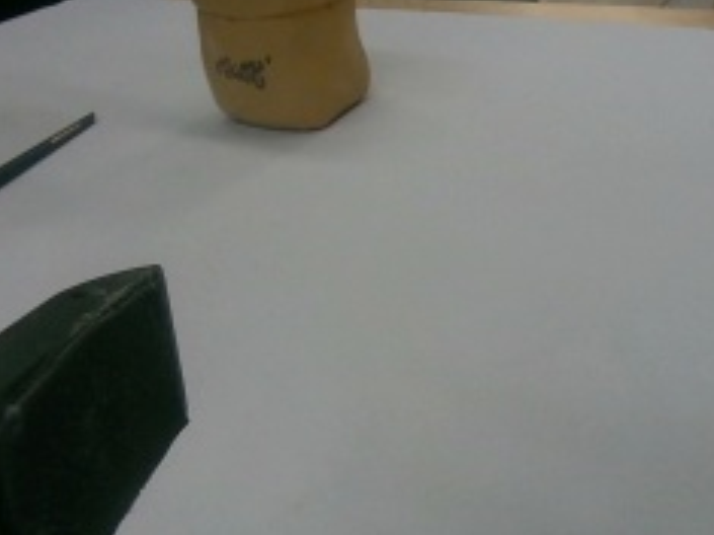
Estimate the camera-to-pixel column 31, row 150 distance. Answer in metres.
0.383 m.
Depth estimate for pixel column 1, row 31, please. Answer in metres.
0.638 m.
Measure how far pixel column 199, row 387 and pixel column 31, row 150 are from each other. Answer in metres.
0.233 m.
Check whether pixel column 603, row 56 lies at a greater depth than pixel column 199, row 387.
Yep.
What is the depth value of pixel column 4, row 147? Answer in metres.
0.410 m.
